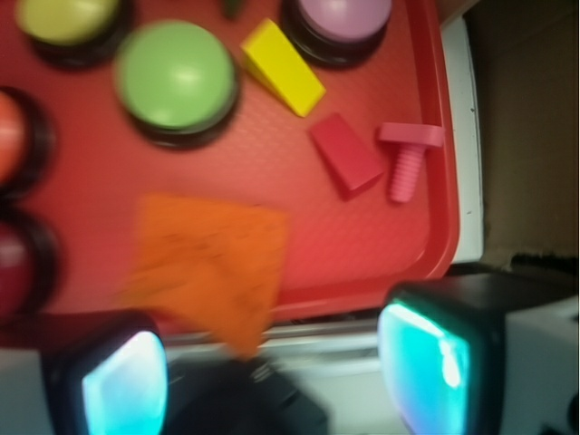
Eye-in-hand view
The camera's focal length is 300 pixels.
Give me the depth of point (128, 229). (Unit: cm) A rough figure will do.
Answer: 22 centimetres.
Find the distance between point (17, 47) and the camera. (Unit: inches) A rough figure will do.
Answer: 8 inches.
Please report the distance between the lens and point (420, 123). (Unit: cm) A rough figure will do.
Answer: 25 centimetres.
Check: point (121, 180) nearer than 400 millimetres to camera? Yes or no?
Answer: Yes.
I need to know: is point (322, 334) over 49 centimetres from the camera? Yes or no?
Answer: No.
